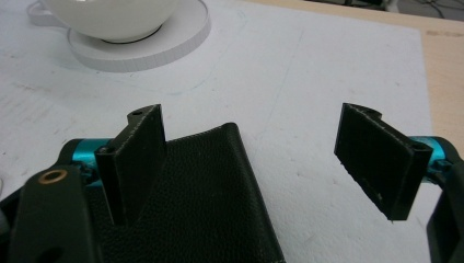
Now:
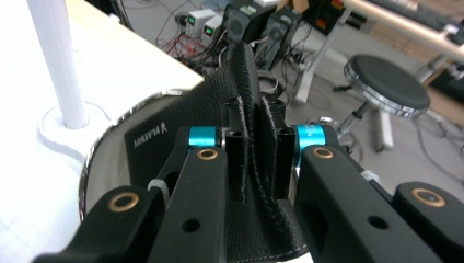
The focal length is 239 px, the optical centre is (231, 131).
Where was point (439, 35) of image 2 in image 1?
out of view
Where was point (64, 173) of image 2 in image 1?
[50, 33]
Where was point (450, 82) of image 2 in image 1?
out of view
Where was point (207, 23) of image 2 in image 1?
out of view
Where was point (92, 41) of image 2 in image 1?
out of view
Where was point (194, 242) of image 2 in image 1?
on the gripper
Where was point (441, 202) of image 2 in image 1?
on the gripper
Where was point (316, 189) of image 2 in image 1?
on the gripper
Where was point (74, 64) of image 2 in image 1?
out of view
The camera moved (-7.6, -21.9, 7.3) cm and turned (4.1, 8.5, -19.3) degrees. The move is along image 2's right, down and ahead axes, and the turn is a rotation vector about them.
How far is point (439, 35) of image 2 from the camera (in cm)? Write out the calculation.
Match in image 1: out of view, so can't triangulate
Depth by eye ≈ 104.2 cm
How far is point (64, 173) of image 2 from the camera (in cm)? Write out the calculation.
Match in image 1: (50, 33)
Lens distortion: small
Corrected for the turn = (50, 33) rotated by (-4.1, -8.5, 19.3) degrees = (42, -23)
Shift in y = -23 - 173 = -196 px
Pixels from centre = -23 - 131 = -154 px
Depth = (focal length · move down - pixels from centre · move ahead) / shift = (239 · (-21.9) - (-154) · 7.3) / (-196) = (-5234.1 - (-1124.2)) / (-196) = -4109.9 / (-196) = 21.0 cm
